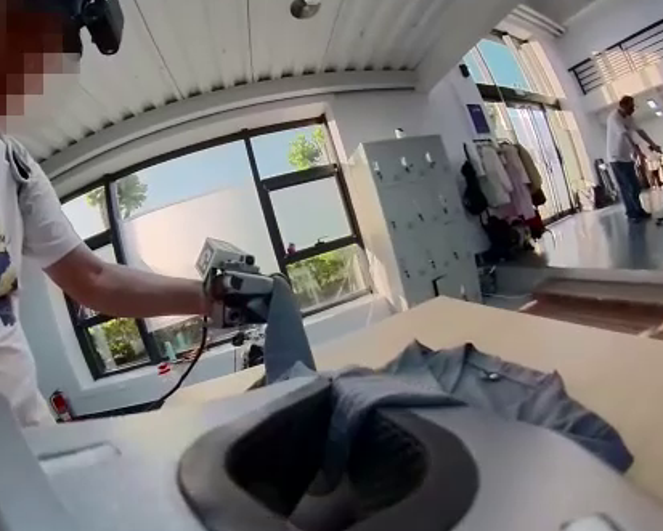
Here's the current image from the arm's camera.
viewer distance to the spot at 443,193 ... 7.1 ft
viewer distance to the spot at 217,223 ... 8.0 ft
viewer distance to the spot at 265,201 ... 8.2 ft
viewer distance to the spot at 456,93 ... 8.9 ft
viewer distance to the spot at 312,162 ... 8.7 ft
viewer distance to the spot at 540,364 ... 1.1 ft
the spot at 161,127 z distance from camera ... 6.3 ft
